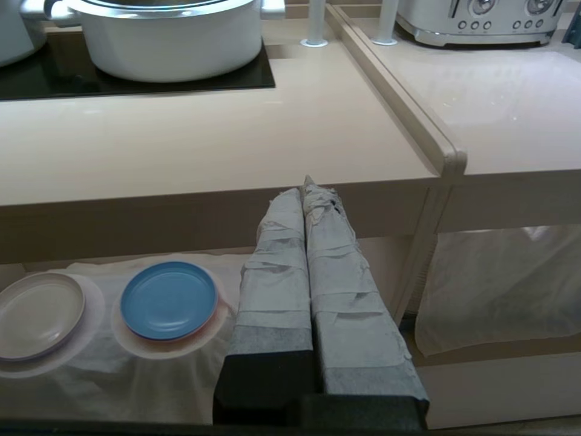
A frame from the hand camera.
Query: How far into the scene is the white cloth at (531, 282), counting from the camera? A rough figure will do. Tell me briefly.
Result: Estimated at 77 centimeters.
Query: In the real world, how wide is the blue plate? A rough figure will do. Tell me briefly.
Result: Looks like 19 centimeters.
Query: Depth estimate for the blue plate, please. A rough figure will do. Tell me briefly.
Result: I'd estimate 81 centimeters.
